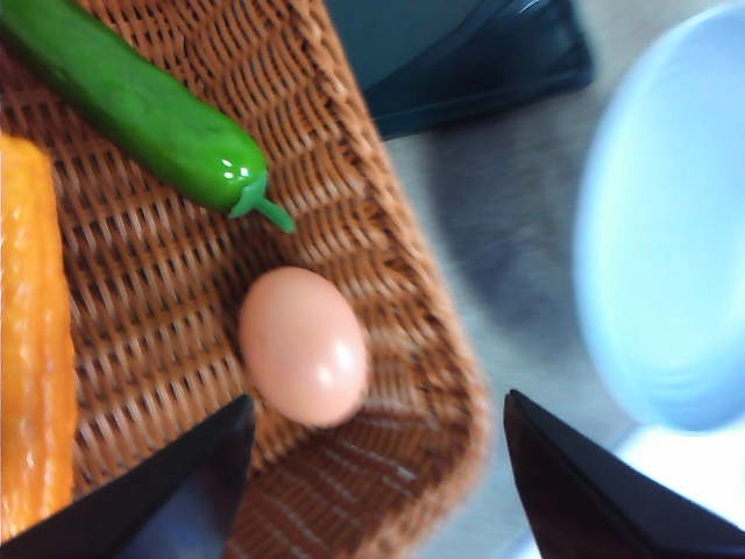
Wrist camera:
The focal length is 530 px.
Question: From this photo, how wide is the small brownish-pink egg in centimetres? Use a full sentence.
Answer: From the image, the width of the small brownish-pink egg is estimated at 4.4cm.

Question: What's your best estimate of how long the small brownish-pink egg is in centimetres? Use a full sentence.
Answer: From one end to the other, the small brownish-pink egg is roughly 6.2cm.

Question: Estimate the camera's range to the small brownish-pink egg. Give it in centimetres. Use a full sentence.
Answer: Along the camera's viewing axis, the small brownish-pink egg is 18.6cm out.

